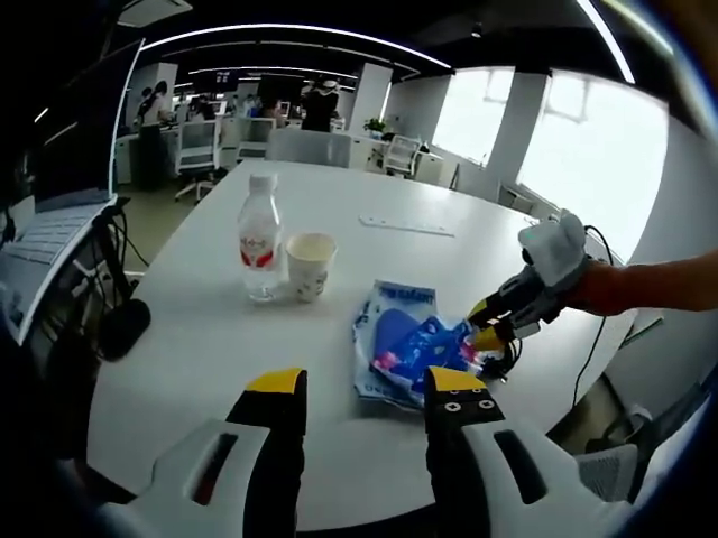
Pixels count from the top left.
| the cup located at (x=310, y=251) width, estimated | 0.054 meters |
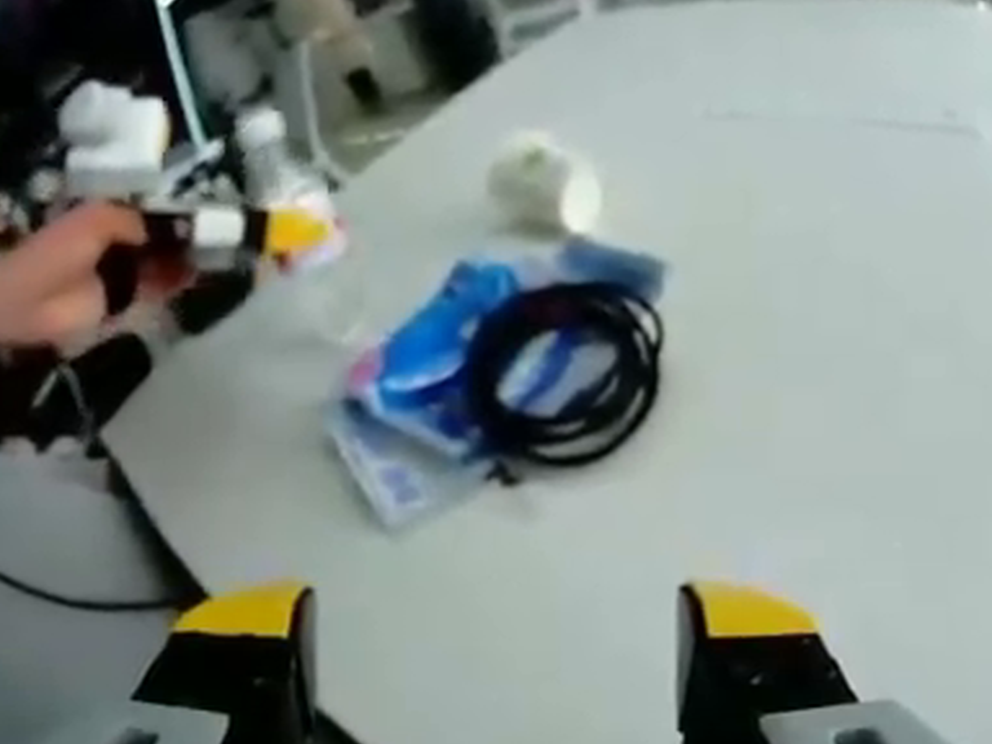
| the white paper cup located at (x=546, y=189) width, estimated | 0.084 meters |
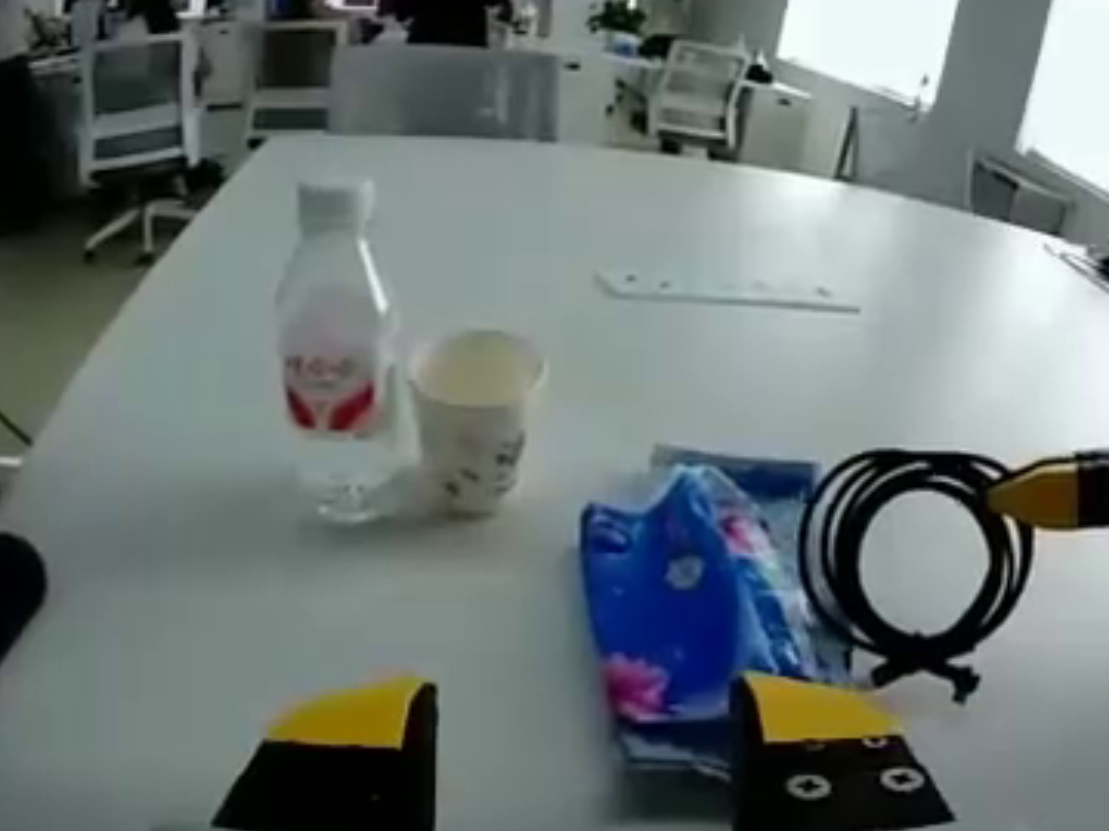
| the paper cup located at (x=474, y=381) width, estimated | 0.051 meters |
